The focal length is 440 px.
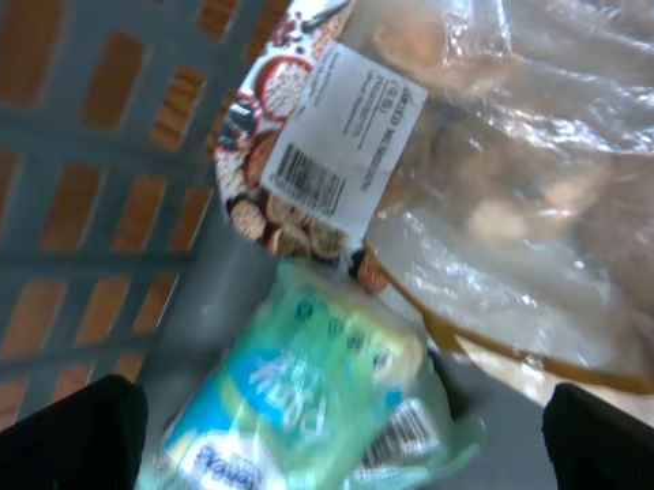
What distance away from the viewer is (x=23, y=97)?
98 mm

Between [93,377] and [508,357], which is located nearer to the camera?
[508,357]

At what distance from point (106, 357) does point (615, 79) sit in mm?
179

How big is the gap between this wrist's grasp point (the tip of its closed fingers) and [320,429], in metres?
0.035

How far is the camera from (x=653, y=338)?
0.111 m

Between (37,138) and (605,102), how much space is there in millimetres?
136

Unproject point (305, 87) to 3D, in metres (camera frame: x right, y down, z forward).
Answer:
(-0.006, -0.047, 0.132)

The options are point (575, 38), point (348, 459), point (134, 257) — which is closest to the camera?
point (575, 38)

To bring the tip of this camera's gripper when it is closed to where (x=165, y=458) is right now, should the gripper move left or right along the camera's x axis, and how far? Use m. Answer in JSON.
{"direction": "left", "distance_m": 0.052}

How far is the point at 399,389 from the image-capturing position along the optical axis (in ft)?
0.407

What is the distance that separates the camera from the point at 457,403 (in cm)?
15.5

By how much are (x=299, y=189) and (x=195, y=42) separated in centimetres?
5.1

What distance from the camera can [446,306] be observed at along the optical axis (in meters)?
0.140

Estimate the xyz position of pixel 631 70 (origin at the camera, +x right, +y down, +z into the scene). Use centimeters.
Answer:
(7.2, -4.1, 10.1)

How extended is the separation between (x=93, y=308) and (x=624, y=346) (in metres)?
0.160

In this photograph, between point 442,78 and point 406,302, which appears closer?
point 442,78

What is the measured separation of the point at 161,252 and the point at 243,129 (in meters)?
0.052

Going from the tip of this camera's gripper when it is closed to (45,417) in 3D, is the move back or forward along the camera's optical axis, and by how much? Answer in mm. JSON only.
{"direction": "back", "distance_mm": 23}

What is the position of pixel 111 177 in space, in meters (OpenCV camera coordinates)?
(-0.061, -0.019, 0.126)

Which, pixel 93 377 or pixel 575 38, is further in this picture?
pixel 93 377

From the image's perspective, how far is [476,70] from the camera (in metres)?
0.116

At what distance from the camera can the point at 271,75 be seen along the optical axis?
0.136 meters

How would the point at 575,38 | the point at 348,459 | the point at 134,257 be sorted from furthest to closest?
the point at 134,257 → the point at 348,459 → the point at 575,38

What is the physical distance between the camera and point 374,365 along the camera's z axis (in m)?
0.123

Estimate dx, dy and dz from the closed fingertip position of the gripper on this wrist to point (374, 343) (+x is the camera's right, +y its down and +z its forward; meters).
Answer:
(0.011, -0.006, 0.028)

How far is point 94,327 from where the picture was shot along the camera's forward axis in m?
0.150
